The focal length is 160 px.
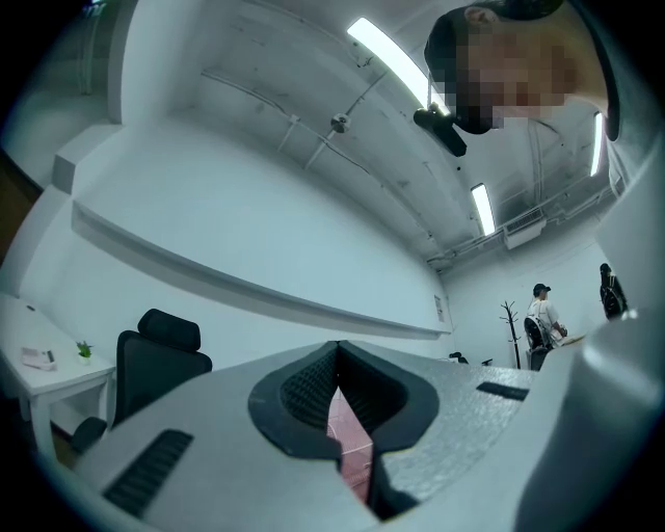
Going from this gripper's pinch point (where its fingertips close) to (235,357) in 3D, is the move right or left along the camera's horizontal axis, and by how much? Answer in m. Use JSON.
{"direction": "left", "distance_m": 0.634}

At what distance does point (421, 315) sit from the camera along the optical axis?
2.30 meters

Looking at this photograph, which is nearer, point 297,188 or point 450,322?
point 297,188

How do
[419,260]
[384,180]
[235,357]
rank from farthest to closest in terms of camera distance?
[419,260]
[384,180]
[235,357]

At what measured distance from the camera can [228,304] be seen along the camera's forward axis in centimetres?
91.7

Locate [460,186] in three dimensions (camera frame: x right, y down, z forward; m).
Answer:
(2.025, -1.253, 1.946)

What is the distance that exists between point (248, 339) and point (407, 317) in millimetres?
1943

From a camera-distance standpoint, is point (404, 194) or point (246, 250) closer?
point (246, 250)

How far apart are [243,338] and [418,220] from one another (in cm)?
293.0

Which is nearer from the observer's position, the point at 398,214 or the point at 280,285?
the point at 280,285

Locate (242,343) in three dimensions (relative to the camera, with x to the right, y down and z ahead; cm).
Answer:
(-59.9, 51.7, 88.1)

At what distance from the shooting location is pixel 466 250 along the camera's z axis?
3.03 m

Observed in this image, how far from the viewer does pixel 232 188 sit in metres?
1.08

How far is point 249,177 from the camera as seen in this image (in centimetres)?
123.6

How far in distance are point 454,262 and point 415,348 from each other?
2.76m

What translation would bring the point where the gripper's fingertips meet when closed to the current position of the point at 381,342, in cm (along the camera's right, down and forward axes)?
(55.4, 86.0, 157.9)

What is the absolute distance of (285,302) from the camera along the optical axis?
1.19m

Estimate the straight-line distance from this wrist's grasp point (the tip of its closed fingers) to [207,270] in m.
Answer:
1.09

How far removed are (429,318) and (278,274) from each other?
2.68 meters

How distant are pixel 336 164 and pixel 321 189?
39.9 cm

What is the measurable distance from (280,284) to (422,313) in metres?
2.35

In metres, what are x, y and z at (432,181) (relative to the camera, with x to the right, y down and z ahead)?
(1.568, -1.329, 2.078)

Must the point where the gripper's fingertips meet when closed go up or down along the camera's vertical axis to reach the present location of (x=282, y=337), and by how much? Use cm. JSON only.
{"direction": "down", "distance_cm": 48.0}

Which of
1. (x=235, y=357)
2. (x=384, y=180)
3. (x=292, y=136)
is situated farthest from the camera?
(x=384, y=180)

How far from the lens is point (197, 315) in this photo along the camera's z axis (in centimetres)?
77.0

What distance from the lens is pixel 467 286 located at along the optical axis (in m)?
3.22

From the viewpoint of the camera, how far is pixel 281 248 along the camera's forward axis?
46.74 inches
